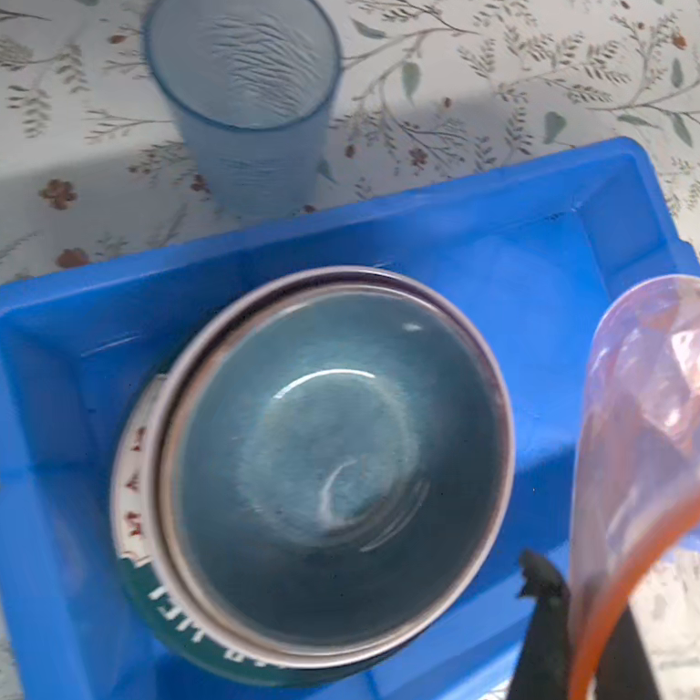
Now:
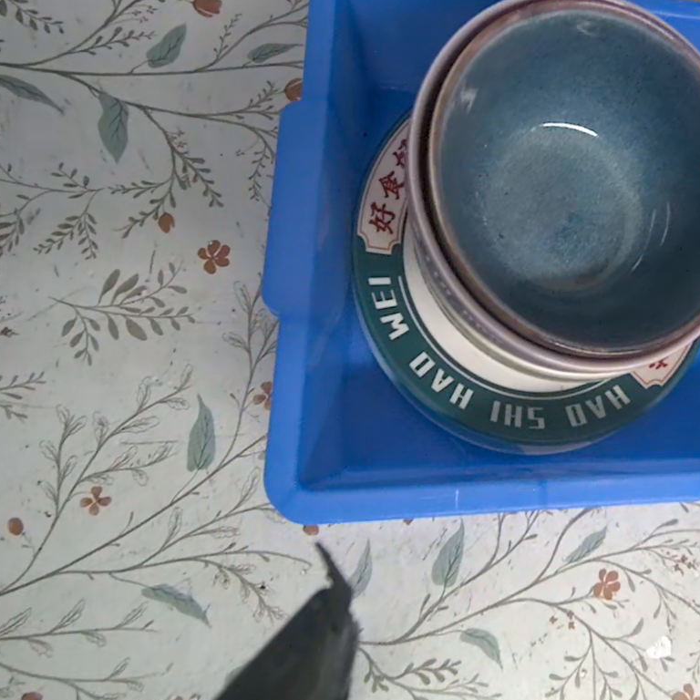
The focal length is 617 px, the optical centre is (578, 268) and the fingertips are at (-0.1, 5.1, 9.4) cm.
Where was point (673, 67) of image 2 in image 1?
[397, 307]
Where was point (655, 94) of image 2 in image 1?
[389, 324]
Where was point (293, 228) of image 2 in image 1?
[40, 632]
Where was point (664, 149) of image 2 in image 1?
[415, 359]
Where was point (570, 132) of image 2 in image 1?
[318, 378]
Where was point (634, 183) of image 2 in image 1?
[396, 392]
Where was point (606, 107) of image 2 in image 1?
[346, 340]
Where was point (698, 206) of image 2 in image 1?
[460, 407]
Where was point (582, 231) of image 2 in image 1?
[360, 463]
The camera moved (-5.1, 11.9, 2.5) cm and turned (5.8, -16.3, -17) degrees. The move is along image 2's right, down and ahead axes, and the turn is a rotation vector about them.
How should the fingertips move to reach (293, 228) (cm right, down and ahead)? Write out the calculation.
Same point in image 1: (40, 632)
Lens distortion: small, but non-square pixels can throw off triangulation
Depth by eye ≈ 26.0 cm
Right of the camera = (x - centre x) × depth / focal length = (293 - 578) × 26.0 / 617 = -12.0 cm
Down from the camera = (y - centre y) × depth / focal length = (228 - 268) × 26.0 / 617 = -1.7 cm
Offset = (right, down, depth) - fingertips = (-12.0, -1.7, 26.0) - (-0.1, 5.1, 9.4) = (-11.9, -6.8, 16.6) cm
Between the fingers? no
